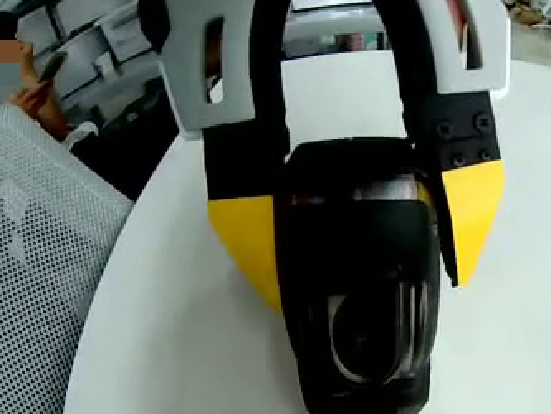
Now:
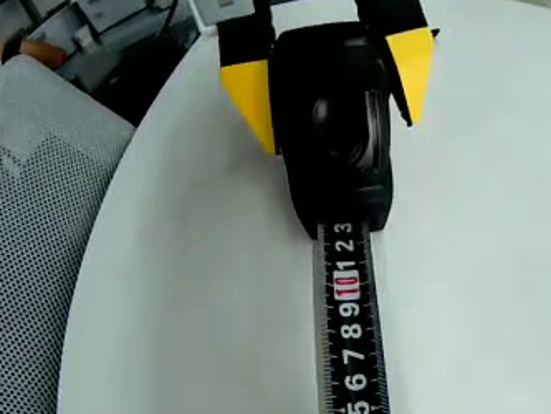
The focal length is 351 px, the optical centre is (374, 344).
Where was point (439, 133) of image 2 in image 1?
[478, 261]
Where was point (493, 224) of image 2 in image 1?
[533, 393]
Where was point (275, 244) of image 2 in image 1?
[285, 408]
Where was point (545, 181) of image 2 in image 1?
out of view
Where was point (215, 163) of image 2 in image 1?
[217, 276]
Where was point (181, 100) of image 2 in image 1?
[185, 173]
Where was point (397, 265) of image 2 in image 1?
out of view
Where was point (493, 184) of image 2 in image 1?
[536, 337]
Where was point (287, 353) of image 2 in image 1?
out of view
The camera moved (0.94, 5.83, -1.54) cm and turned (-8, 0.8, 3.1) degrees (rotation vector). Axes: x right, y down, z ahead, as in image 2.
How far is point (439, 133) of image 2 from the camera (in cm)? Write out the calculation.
Match in image 1: (478, 261)
Lens distortion: too large to triangulate
Estimated depth ≈ 18.3 cm
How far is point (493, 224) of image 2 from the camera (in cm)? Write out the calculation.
Match in image 1: (533, 393)
Lens distortion: too large to triangulate
Estimated depth ≈ 16.2 cm
